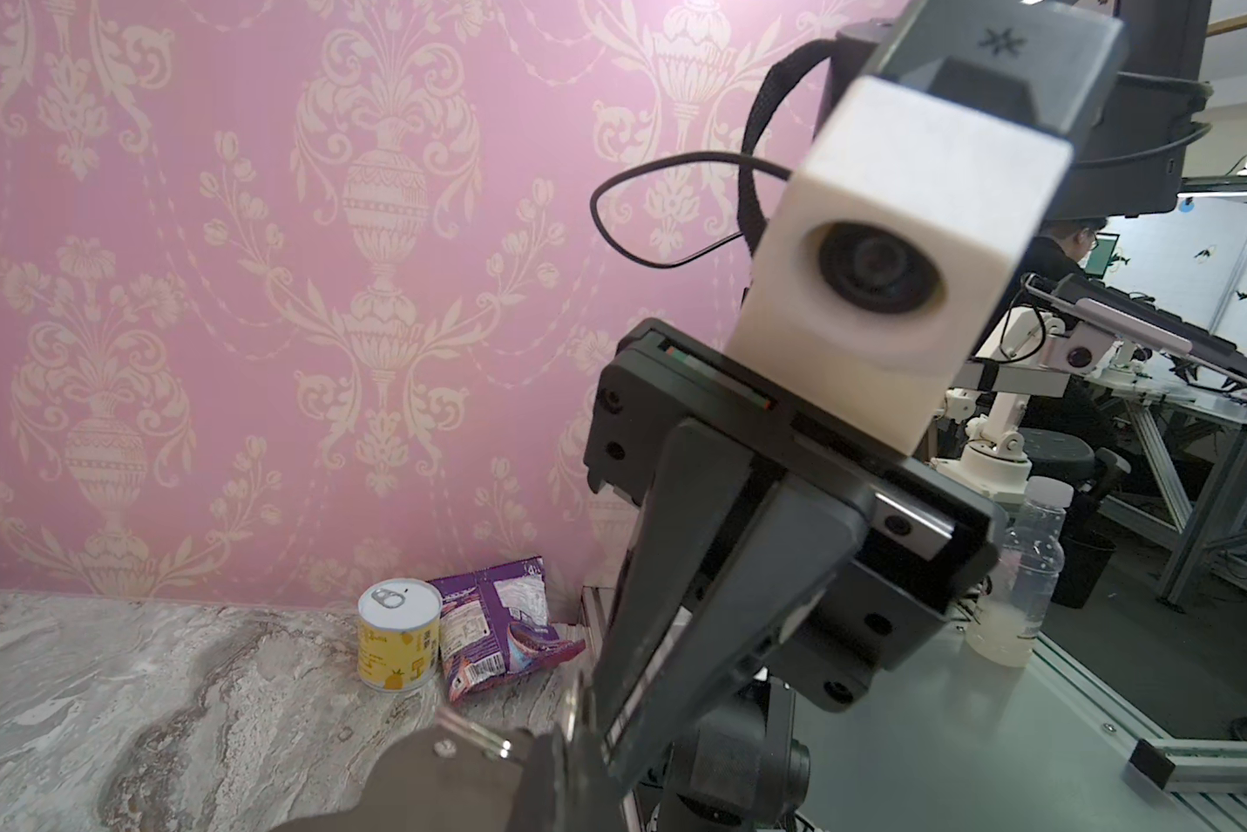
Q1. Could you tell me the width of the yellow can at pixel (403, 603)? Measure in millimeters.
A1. 68 millimeters or so.

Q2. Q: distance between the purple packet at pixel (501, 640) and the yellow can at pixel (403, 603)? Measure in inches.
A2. Somewhere around 3.8 inches.

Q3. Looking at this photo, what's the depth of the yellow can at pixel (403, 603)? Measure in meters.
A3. Looks like 0.547 meters.

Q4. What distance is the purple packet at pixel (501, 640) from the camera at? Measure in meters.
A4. That's 0.556 meters.

